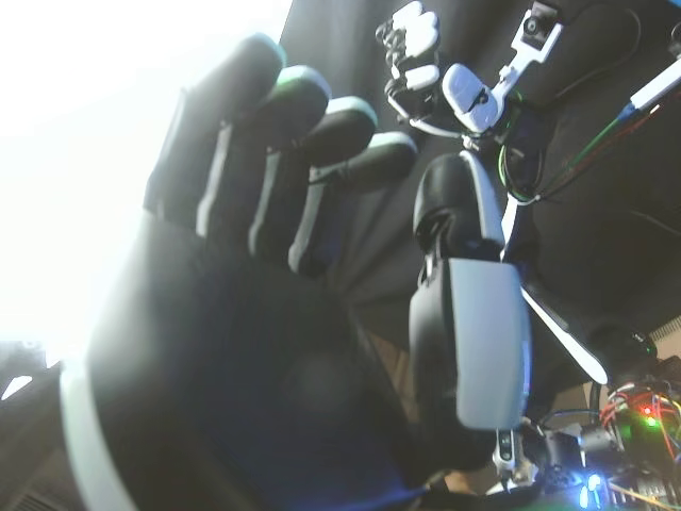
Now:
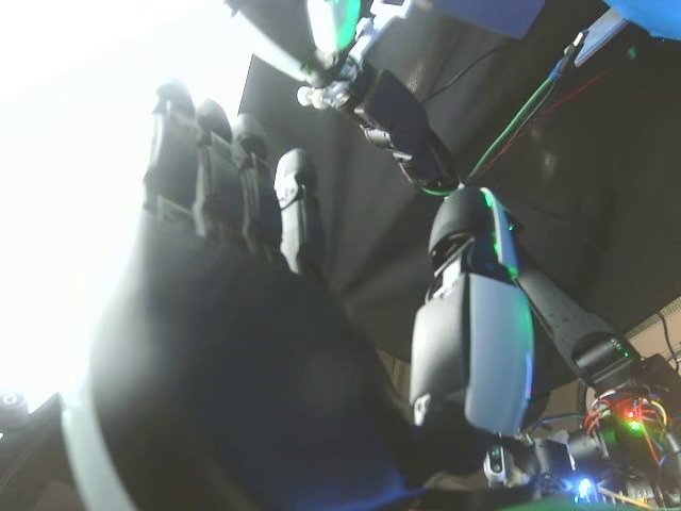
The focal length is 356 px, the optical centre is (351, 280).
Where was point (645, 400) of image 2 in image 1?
[663, 399]
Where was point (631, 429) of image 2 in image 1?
[648, 425]
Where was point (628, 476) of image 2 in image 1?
[641, 471]
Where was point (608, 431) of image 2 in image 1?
[624, 425]
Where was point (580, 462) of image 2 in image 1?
[592, 456]
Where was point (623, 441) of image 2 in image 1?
[638, 436]
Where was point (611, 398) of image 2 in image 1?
[628, 392]
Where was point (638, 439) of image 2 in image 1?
[655, 435]
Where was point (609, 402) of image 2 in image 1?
[626, 396]
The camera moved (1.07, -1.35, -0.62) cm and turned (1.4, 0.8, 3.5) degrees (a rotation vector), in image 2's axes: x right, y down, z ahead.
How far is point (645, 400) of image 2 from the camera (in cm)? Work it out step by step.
Same point in image 1: (663, 399)
Lens distortion: too large to triangulate
Depth by eye ≈ 26.8 cm
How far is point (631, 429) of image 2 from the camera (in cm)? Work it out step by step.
Same point in image 1: (648, 425)
Lens distortion: too large to triangulate
Depth by eye ≈ 26.7 cm
